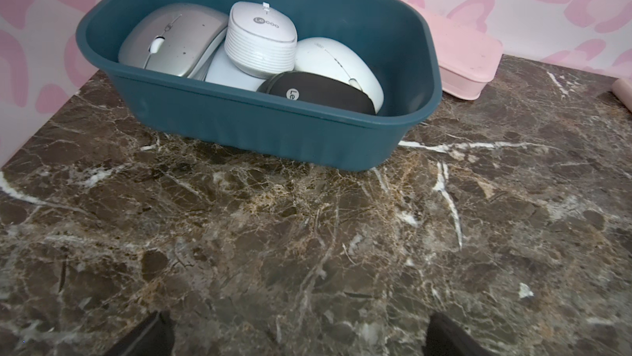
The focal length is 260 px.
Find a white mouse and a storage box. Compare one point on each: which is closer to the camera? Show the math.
White mouse: at (324, 56), depth ≈ 23.8 cm
Storage box: at (248, 120), depth ≈ 17.0 cm
Depths: 17.0 < 23.8
Closer: storage box
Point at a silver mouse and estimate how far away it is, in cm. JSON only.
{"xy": [176, 38], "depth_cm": 19.6}
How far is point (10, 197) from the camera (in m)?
0.175
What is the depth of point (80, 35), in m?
0.162
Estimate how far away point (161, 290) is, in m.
0.153
